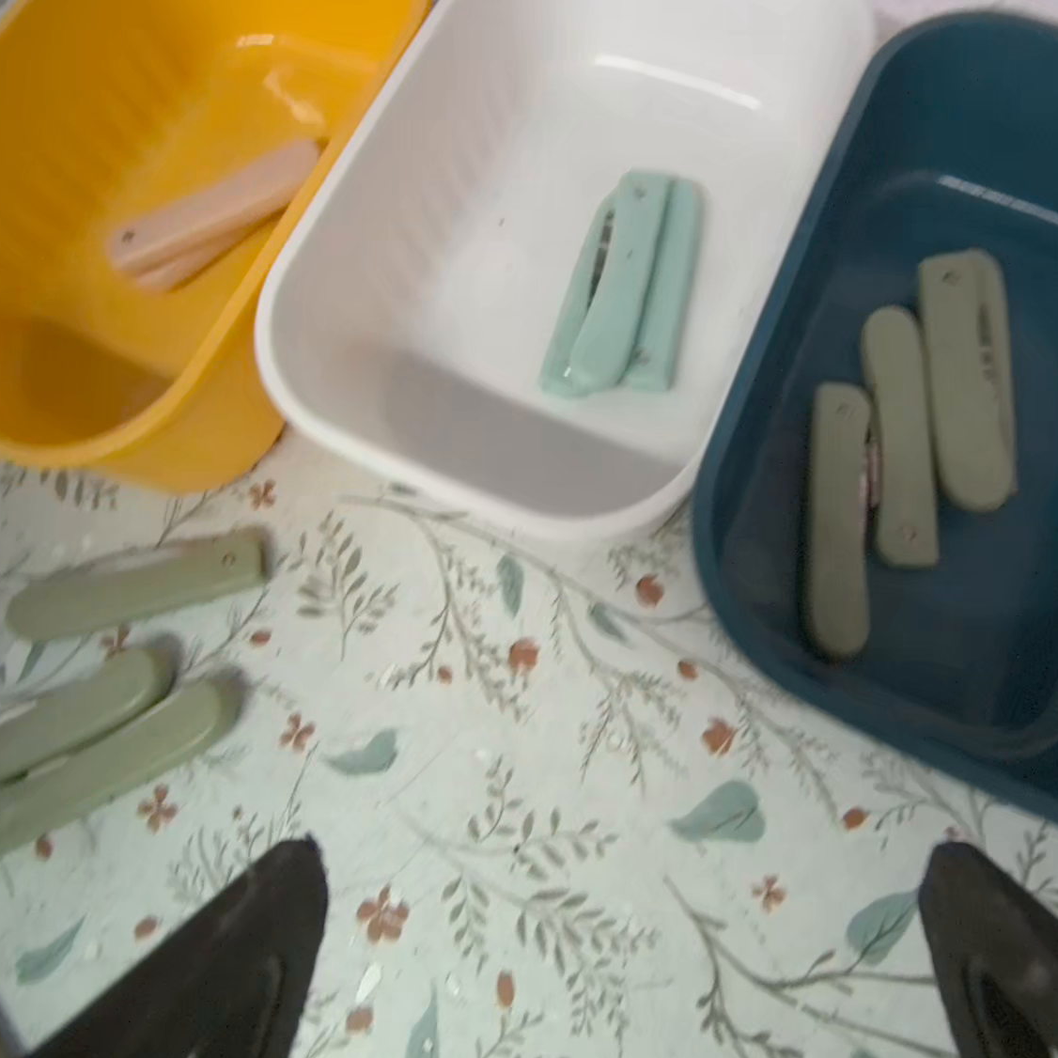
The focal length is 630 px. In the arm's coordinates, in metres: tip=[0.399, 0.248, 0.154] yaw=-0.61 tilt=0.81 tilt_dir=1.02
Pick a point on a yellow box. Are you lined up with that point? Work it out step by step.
Yellow box: at (140, 77)
Going straight down, the gripper lands at: (649, 814)
Offset right in the image ~ -0.252 m
Offset up in the image ~ 0.312 m
Image right, in the arm's axes = (cos(yaw), sin(yaw)) = (cos(-0.61), sin(-0.61)) = (0.820, -0.573)
Image up, in the arm's axes = (-sin(yaw), cos(yaw)) = (0.573, 0.820)
Move = offset right * image right + offset up * image up = -0.252 * (0.820, -0.573) + 0.312 * (0.573, 0.820) = (-0.028, 0.400) m
Goal = tip + move = (0.399, 0.248) + (-0.028, 0.400) = (0.371, 0.648) m
Length of the move = sqrt((-0.028)**2 + 0.400**2) = 0.401 m
Lined up (within 0.02 m)? 0.401 >= 0.02, so no
